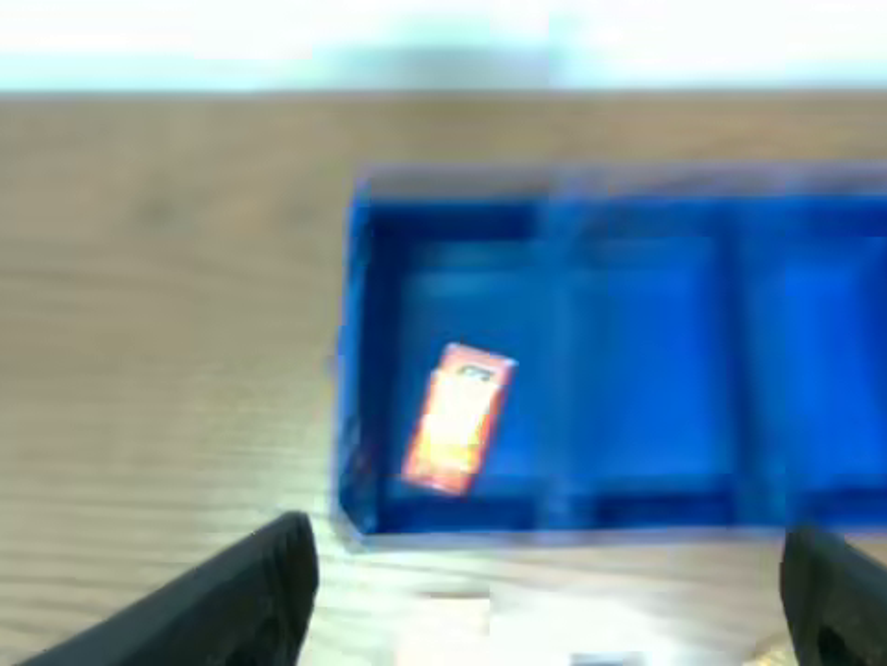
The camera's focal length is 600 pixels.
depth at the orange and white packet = 29.1 centimeters
